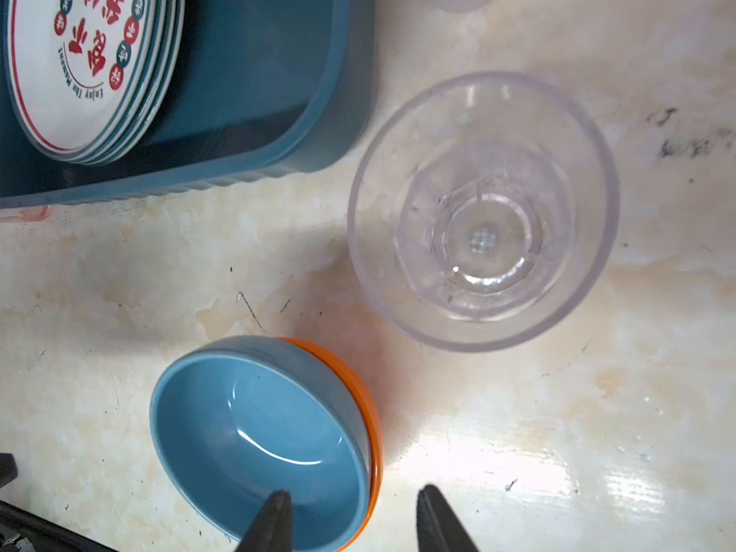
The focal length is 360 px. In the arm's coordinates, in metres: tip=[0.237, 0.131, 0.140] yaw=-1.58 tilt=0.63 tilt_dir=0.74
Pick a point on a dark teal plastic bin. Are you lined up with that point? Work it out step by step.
Dark teal plastic bin: pixel (265, 108)
Going straight down, the gripper lands at: (448, 388)
Error right in the image ~ -0.122 m
Error up in the image ~ 0.172 m
Image right, in the arm's axes = (cos(yaw), sin(yaw)) = (cos(-1.58), sin(-1.58)) = (-0.009, -1.000)
Image up, in the arm's axes = (-sin(yaw), cos(yaw)) = (1.000, -0.009)
Move = error right * image right + error up * image up = -0.122 * (-0.009, -1.000) + 0.172 * (1.000, -0.009) = (0.173, 0.120) m
Goal = tip + move = (0.237, 0.131) + (0.173, 0.120) = (0.410, 0.251) m
Distance to move = sqrt(0.173**2 + 0.120**2) = 0.211 m
Lined up (within 0.02 m)? 0.211 >= 0.02, so no
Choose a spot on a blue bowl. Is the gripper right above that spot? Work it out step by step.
Blue bowl: pixel (254, 414)
Going straight down, the gripper lands at: (448, 388)
Error right in the image ~ -0.103 m
Error up in the image ~ -0.015 m
Image right, in the arm's axes = (cos(yaw), sin(yaw)) = (cos(-1.58), sin(-1.58)) = (-0.009, -1.000)
Image up, in the arm's axes = (-sin(yaw), cos(yaw)) = (1.000, -0.009)
Move = error right * image right + error up * image up = -0.103 * (-0.009, -1.000) + (-0.015) * (1.000, -0.009) = (-0.014, 0.103) m
Goal = tip + move = (0.237, 0.131) + (-0.014, 0.103) = (0.223, 0.234) m
Distance to move = sqrt((-0.014)**2 + 0.103**2) = 0.104 m
Lined up (within 0.02 m)? 0.104 >= 0.02, so no
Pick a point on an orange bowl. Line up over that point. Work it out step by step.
Orange bowl: pixel (351, 385)
Going straight down, the gripper lands at: (448, 388)
Error right in the image ~ -0.036 m
Error up in the image ~ 0.010 m
Image right, in the arm's axes = (cos(yaw), sin(yaw)) = (cos(-1.58), sin(-1.58)) = (-0.009, -1.000)
Image up, in the arm's axes = (-sin(yaw), cos(yaw)) = (1.000, -0.009)
Move = error right * image right + error up * image up = -0.036 * (-0.009, -1.000) + 0.010 * (1.000, -0.009) = (0.010, 0.036) m
Goal = tip + move = (0.237, 0.131) + (0.010, 0.036) = (0.247, 0.167) m
Distance to move = sqrt(0.010**2 + 0.036**2) = 0.037 m
Lined up before the move (within 0.02 m)? 0.037 >= 0.02, so no
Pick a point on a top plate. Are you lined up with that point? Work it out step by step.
Top plate: pixel (75, 39)
Going straight down, the gripper lands at: (448, 388)
Error right in the image ~ -0.290 m
Error up in the image ~ 0.247 m
Image right, in the arm's axes = (cos(yaw), sin(yaw)) = (cos(-1.58), sin(-1.58)) = (-0.009, -1.000)
Image up, in the arm's axes = (-sin(yaw), cos(yaw)) = (1.000, -0.009)
Move = error right * image right + error up * image up = -0.290 * (-0.009, -1.000) + 0.247 * (1.000, -0.009) = (0.250, 0.288) m
Goal = tip + move = (0.237, 0.131) + (0.250, 0.288) = (0.487, 0.419) m
Distance to move = sqrt(0.250**2 + 0.288**2) = 0.381 m
Lined up (within 0.02 m)? 0.381 >= 0.02, so no
